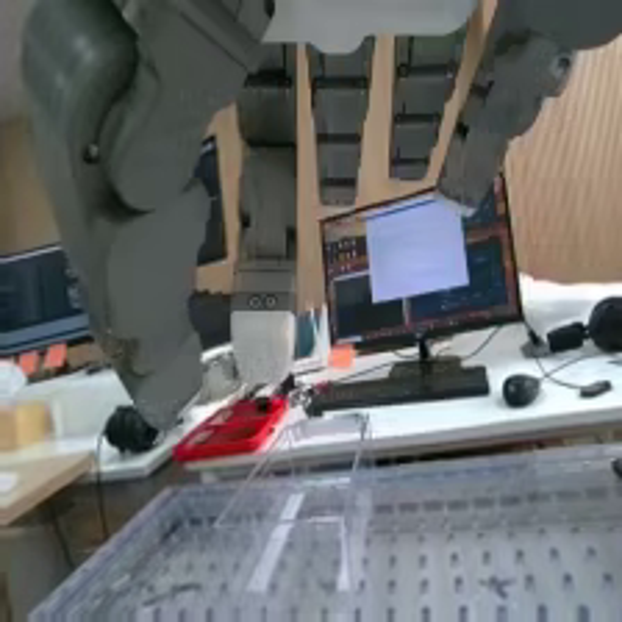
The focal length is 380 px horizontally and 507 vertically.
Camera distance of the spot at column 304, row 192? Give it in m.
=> 2.878 m
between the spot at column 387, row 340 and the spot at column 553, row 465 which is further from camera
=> the spot at column 387, row 340
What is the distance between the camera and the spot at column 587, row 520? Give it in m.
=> 0.314 m
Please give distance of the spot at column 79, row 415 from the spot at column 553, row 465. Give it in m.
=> 1.362 m
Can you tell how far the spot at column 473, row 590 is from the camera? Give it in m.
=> 0.275 m
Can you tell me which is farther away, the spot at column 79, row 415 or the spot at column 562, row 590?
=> the spot at column 79, row 415
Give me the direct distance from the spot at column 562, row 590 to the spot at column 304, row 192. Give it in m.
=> 2.753 m
